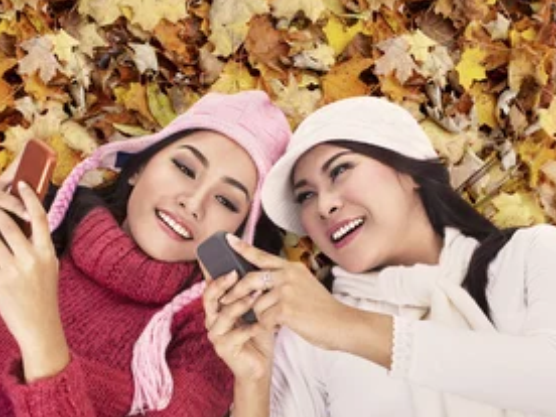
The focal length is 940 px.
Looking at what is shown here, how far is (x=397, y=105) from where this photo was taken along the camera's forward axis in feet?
5.65

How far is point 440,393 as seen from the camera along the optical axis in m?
1.51

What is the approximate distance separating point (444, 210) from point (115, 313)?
59 cm

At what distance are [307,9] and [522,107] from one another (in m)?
0.44

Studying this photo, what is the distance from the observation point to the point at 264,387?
1557 mm

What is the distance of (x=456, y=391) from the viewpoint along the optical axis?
1.50 meters

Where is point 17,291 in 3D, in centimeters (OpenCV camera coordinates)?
(-42, 13, 151)

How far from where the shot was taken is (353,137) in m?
1.64

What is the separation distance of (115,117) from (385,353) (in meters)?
0.66

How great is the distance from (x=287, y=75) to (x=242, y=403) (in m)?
0.61

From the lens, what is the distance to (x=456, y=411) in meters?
1.50

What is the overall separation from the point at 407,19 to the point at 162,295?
2.28 ft

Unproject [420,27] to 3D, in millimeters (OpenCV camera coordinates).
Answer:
(268, -342, 1770)

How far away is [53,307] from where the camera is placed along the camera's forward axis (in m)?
1.52

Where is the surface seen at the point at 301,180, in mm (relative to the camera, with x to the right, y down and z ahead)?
(40, -49, 1635)

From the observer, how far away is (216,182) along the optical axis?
162cm

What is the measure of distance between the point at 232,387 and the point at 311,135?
454mm

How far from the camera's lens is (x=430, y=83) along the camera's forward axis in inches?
68.6
